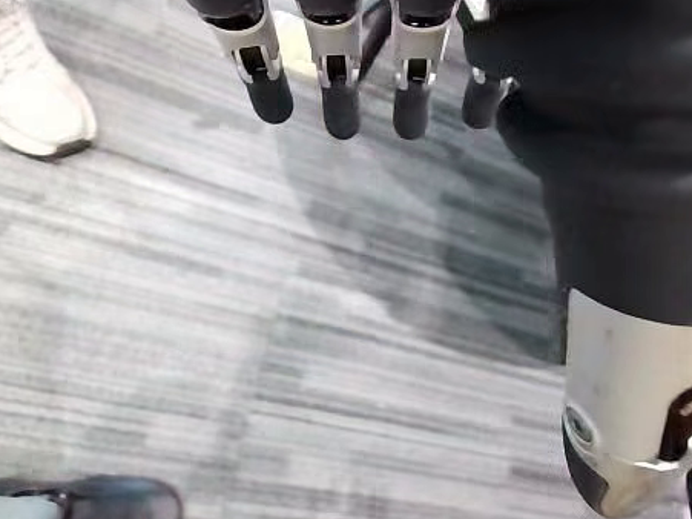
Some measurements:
The dark shoe seen at (98, 510) closer than 0.4 meters to the lens?
no

How far is pixel (299, 188) from where the picture was taken? (in metres)
0.716 meters

I want to know how far pixel (458, 389) is from the camera. (in metres)
0.683 meters

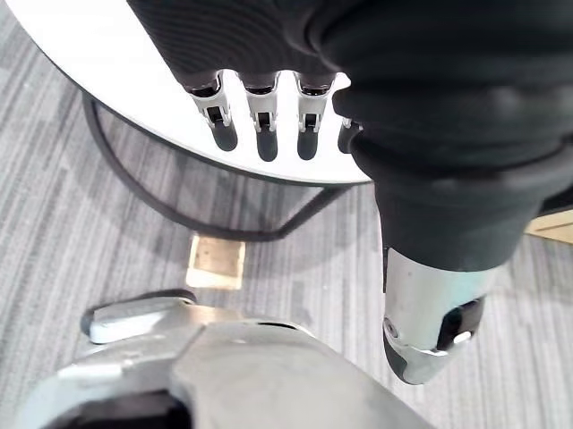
Pixel (1, 130) closer than 0.4 meters to the lens?
no

How far is pixel (470, 310) from where the picture was taken? (in metres)
0.092 meters

I want to know how far pixel (487, 281) is from the camera. (in metres)
0.084 meters

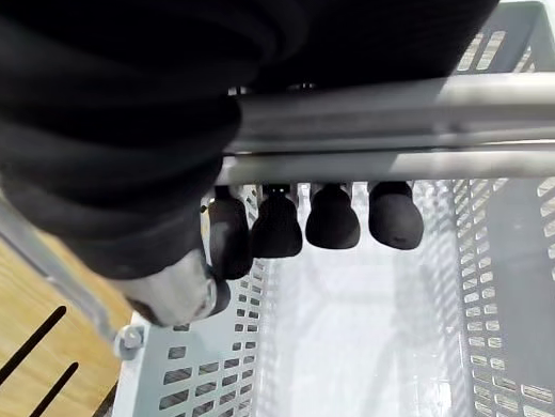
Pixel (0, 145) closer than 0.11 meters to the lens?
yes

How far is pixel (465, 205) from where the picture was taken? (in metres)
0.325 meters

I want to know how far pixel (458, 412) is from the camera. (in metres)
0.290 meters

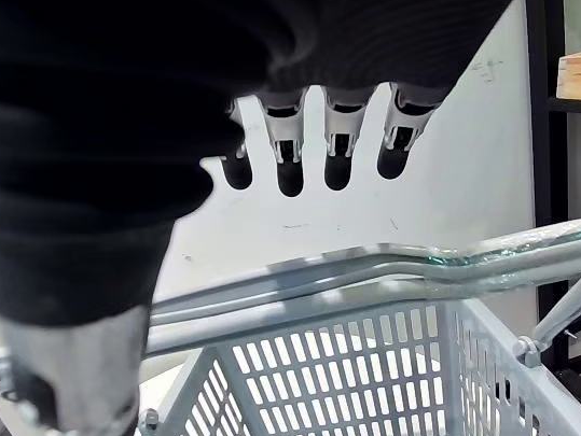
Pixel (340, 62) closer than 0.1 meters to the lens?
yes

How far is pixel (381, 200) from where the picture was taken? (in metres)
0.646 meters

I want to know how far pixel (254, 362) is from the camera. (in metres)
0.349 meters

